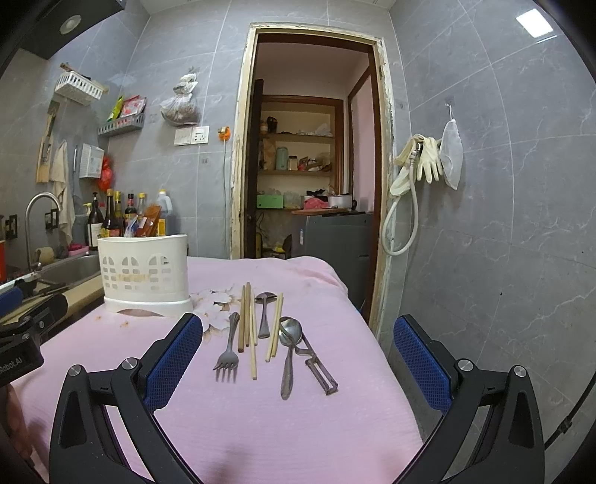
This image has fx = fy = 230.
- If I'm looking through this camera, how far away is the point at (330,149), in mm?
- About 2242 mm
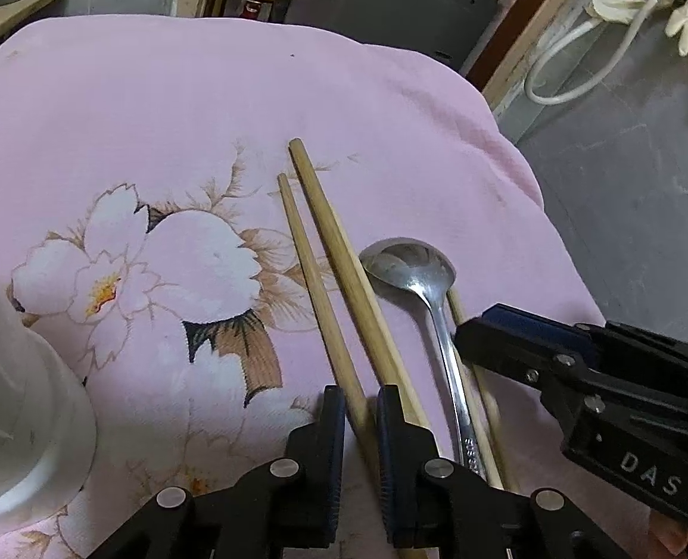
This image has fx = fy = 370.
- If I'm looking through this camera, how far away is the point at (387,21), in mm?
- About 862 mm
